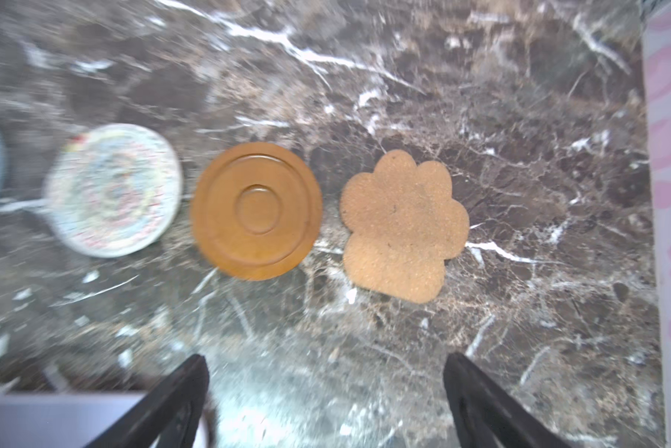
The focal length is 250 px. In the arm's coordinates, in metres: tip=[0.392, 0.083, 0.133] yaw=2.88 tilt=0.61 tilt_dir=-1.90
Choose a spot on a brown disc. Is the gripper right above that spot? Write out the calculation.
Brown disc: pixel (256, 211)
Spot straight below the gripper: (314, 308)
Error right in the picture ≈ -0.051 m
Error up in the picture ≈ 0.077 m
Picture right, in the arm's axes = (cos(yaw), sin(yaw)) = (cos(2.88), sin(2.88)) = (-0.966, 0.259)
Picture up, in the arm's axes = (-sin(yaw), cos(yaw)) = (-0.259, -0.966)
Move = error right × picture right + error up × picture up = -0.051 × (-0.966, 0.259) + 0.077 × (-0.259, -0.966) = (0.029, -0.088) m
New position = tip + move = (0.392, 0.083) + (0.029, -0.088) = (0.421, -0.005) m
Distance to move = √(0.029² + (-0.088)²) = 0.093 m
Lined up (within 0.02 m)? 0.093 ≥ 0.02, so no
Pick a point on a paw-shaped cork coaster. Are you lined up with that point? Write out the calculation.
Paw-shaped cork coaster: pixel (403, 229)
Spot straight below the gripper: (314, 308)
Error right in the picture ≈ 0.077 m
Error up in the picture ≈ 0.063 m
Picture right, in the arm's axes = (cos(yaw), sin(yaw)) = (cos(2.88), sin(2.88)) = (-0.966, 0.259)
Picture up, in the arm's axes = (-sin(yaw), cos(yaw)) = (-0.259, -0.966)
Move = error right × picture right + error up × picture up = 0.077 × (-0.966, 0.259) + 0.063 × (-0.259, -0.966) = (-0.091, -0.041) m
New position = tip + move = (0.392, 0.083) + (-0.091, -0.041) = (0.301, 0.042) m
Distance to move = √((-0.091)² + (-0.041)²) = 0.100 m
Lined up (within 0.02 m)? 0.100 ≥ 0.02, so no
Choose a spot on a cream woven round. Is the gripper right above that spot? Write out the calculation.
Cream woven round: pixel (113, 189)
Spot straight below the gripper: (314, 308)
Error right in the picture ≈ -0.169 m
Error up in the picture ≈ 0.093 m
Picture right, in the arm's axes = (cos(yaw), sin(yaw)) = (cos(2.88), sin(2.88)) = (-0.966, 0.259)
Picture up, in the arm's axes = (-sin(yaw), cos(yaw)) = (-0.259, -0.966)
Move = error right × picture right + error up × picture up = -0.169 × (-0.966, 0.259) + 0.093 × (-0.259, -0.966) = (0.139, -0.134) m
New position = tip + move = (0.392, 0.083) + (0.139, -0.134) = (0.531, -0.051) m
Distance to move = √(0.139² + (-0.134)²) = 0.193 m
Lined up (within 0.02 m)? 0.193 ≥ 0.02, so no
